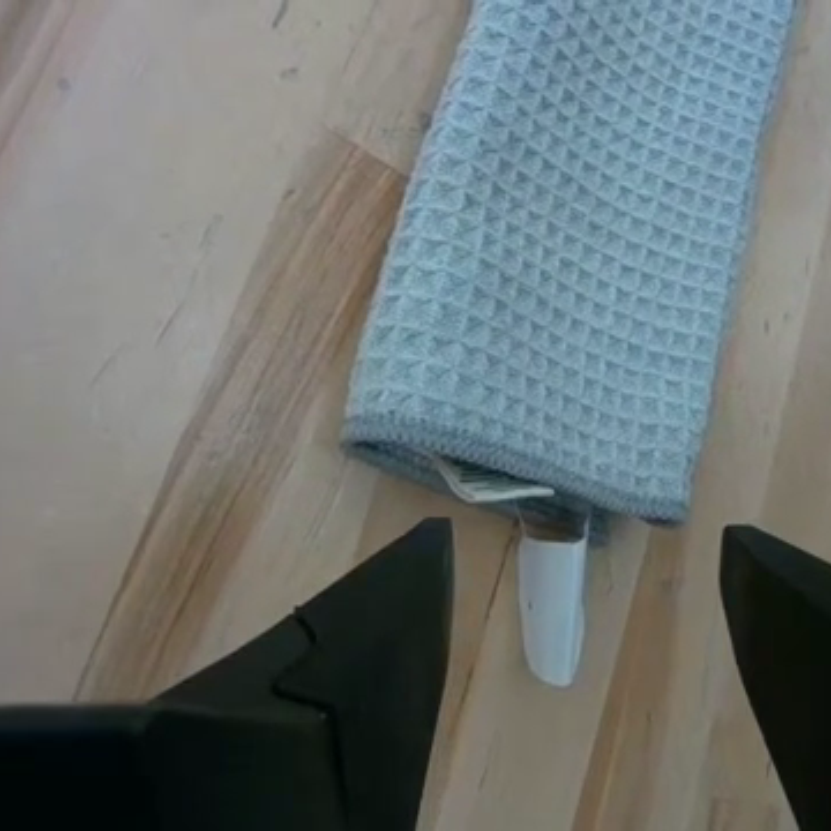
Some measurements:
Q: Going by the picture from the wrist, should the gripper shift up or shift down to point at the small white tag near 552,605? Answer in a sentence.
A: Go down.
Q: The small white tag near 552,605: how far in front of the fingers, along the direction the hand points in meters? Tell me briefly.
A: Roughly 0.064 m ahead of the tips.
